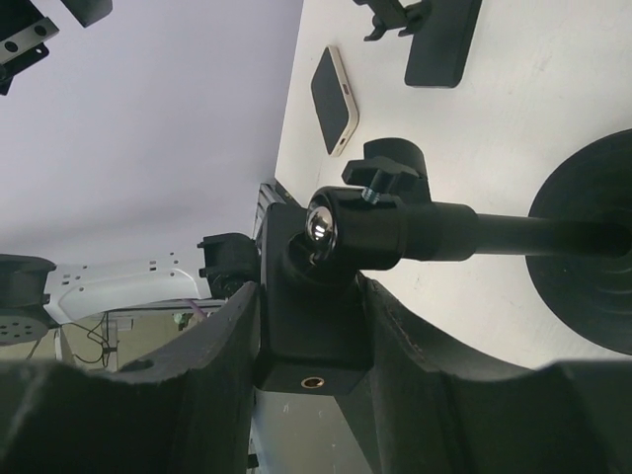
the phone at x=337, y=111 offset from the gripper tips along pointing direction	14.0 inches
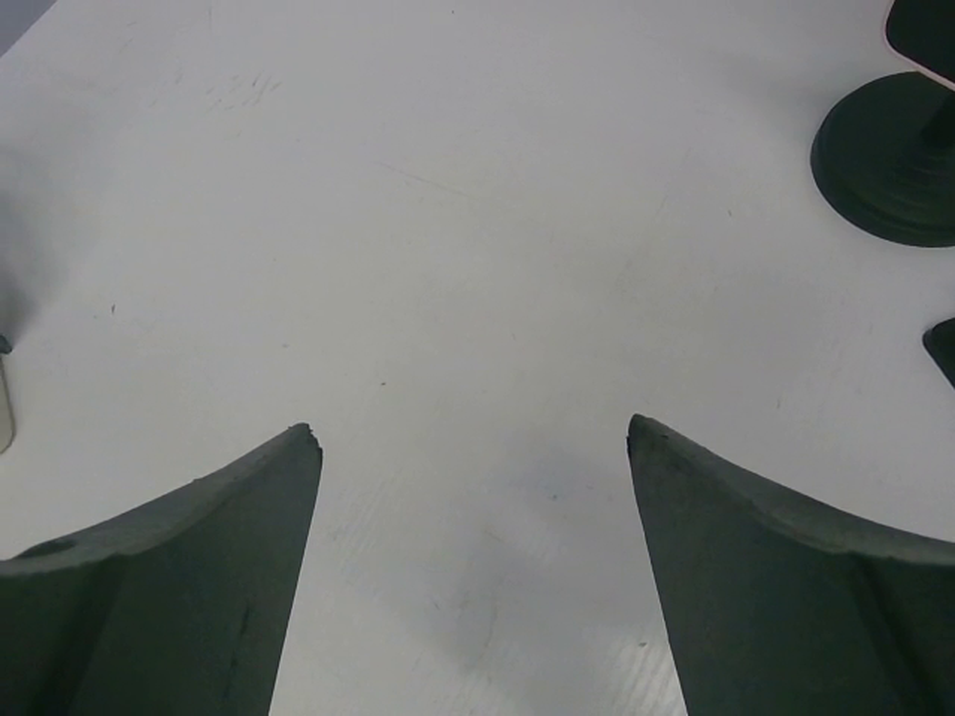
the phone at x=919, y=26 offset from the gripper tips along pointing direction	7.3 inches
